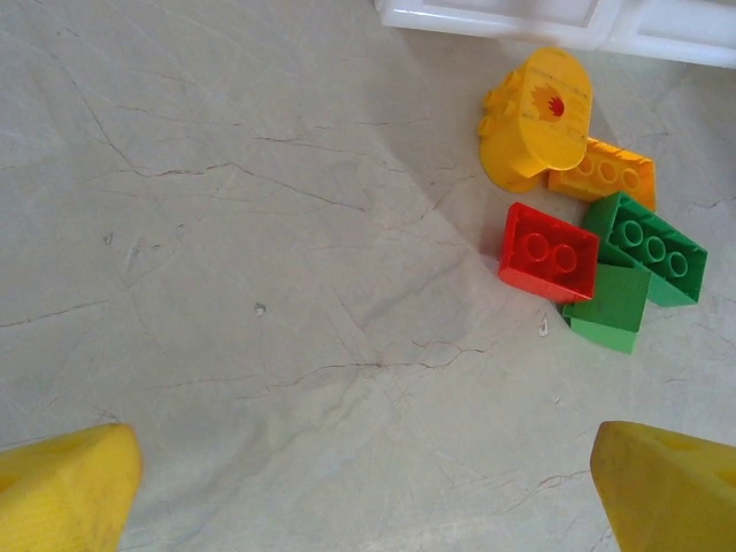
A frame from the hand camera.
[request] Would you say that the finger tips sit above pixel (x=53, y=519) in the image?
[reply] yes
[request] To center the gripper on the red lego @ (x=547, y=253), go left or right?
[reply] right
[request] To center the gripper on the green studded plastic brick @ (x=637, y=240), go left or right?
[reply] right
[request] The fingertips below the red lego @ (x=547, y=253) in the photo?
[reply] yes
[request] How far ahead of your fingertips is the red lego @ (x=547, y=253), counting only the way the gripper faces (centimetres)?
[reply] approximately 11.8 cm
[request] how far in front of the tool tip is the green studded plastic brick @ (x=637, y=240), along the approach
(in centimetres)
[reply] approximately 14.0 cm
